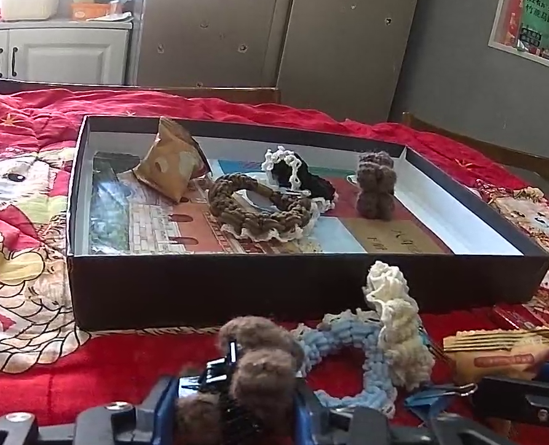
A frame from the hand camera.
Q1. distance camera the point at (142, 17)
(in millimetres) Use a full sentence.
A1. The point at (142, 17) appears at a camera distance of 1218 mm.

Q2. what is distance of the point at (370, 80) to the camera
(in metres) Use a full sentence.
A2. Seen from the camera, the point at (370, 80) lies at a depth of 1.551 m.

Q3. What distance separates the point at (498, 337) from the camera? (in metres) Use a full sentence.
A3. From where the picture was taken, the point at (498, 337) is about 0.198 m away.

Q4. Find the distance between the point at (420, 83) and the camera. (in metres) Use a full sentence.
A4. The point at (420, 83) lies at roughly 1.564 m from the camera.

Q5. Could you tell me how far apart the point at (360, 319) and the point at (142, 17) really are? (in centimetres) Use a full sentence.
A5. The distance from the point at (360, 319) to the point at (142, 17) is 127.6 cm.

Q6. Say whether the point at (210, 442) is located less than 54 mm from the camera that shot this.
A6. No.

